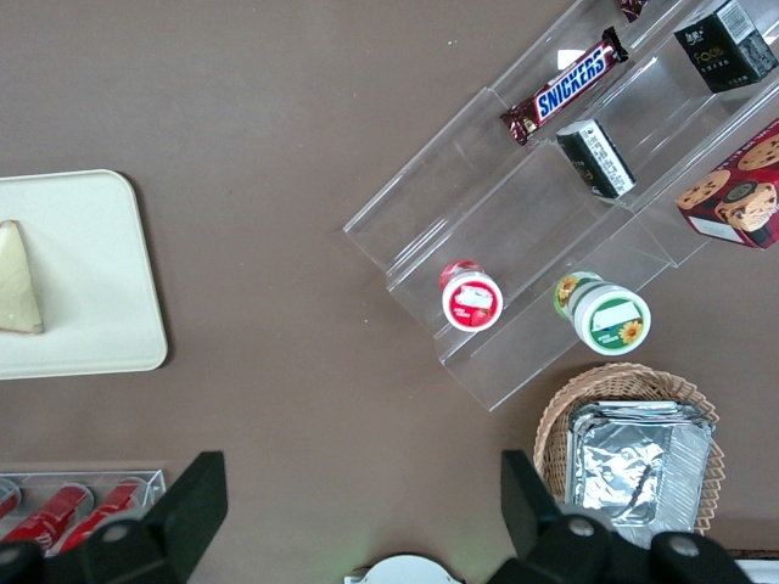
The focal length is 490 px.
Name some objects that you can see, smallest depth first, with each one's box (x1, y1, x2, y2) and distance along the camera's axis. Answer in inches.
- white plastic container: [554, 271, 651, 355]; 14.6 in
- white plastic container: [439, 259, 504, 332]; 15.4 in
- chocolate bar: [556, 119, 635, 198]; 16.4 in
- chocolate bar: [500, 28, 628, 145]; 18.8 in
- clear plastic tray: [344, 0, 779, 409]; 22.5 in
- wicker basket: [533, 364, 724, 534]; 23.9 in

